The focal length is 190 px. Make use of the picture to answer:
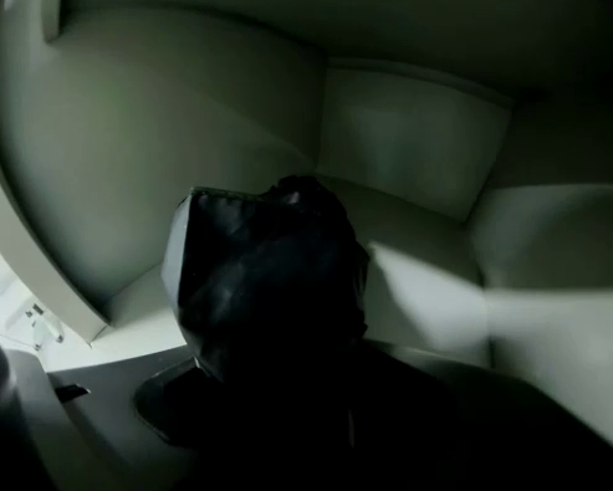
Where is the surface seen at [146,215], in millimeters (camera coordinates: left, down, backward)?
(115, -21, -108)

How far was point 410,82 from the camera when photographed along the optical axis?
16.9cm

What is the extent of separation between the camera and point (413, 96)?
17.6cm

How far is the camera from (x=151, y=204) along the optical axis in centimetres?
10.8

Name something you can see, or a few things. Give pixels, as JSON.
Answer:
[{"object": "black bag", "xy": [266, 285]}]

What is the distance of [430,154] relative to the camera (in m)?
0.202

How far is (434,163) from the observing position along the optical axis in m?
0.205

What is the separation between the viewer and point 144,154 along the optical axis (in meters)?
0.090

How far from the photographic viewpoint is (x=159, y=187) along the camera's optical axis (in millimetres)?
109

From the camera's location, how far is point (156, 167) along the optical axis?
0.100 meters

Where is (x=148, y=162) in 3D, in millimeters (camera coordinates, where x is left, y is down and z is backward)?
(104, -55, -95)
